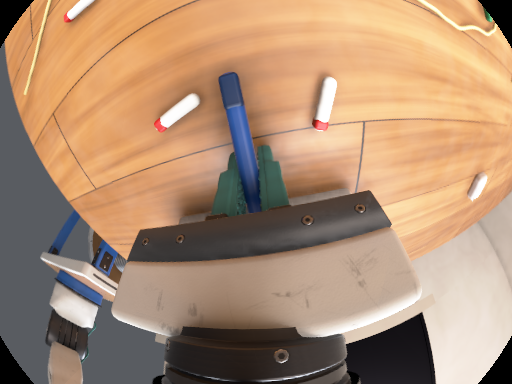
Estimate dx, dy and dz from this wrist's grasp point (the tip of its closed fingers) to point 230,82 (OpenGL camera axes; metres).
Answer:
(-0.013, 0.040, 0.054)

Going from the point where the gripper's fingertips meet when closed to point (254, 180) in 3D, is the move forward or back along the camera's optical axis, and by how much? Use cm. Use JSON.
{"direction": "back", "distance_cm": 3.7}

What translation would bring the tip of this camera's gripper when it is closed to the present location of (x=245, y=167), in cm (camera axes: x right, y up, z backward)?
(-0.3, -1.4, 3.9)

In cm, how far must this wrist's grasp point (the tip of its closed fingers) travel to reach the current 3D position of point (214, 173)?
3.8

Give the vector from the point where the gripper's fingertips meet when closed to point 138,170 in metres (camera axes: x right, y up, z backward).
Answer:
(-0.118, -0.007, -0.004)

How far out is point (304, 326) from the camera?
34 mm

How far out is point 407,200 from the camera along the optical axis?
0.19 meters

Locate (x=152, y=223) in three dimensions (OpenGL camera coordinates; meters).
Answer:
(-0.140, -0.043, -0.209)

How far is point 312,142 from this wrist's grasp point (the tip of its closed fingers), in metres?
0.05

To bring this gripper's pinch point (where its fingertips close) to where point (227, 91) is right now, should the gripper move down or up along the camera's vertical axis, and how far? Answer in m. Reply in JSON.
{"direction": "up", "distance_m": 0.034}

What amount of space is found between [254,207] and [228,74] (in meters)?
0.09

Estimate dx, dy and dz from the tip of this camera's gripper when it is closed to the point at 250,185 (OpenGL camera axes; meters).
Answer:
(0.000, -0.025, 0.037)

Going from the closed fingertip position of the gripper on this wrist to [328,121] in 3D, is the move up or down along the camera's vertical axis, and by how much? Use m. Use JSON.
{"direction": "up", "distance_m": 0.028}

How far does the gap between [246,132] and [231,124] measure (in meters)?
0.01

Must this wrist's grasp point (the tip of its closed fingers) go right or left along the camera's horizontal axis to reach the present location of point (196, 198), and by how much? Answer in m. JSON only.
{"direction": "left", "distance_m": 0.059}

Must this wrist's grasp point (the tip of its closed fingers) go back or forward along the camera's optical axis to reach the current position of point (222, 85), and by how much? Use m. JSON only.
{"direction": "back", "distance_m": 0.053}

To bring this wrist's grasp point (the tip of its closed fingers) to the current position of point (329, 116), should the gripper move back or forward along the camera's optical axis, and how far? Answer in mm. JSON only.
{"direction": "back", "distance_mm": 25}

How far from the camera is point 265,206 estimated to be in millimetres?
89

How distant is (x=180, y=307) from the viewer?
0.04m
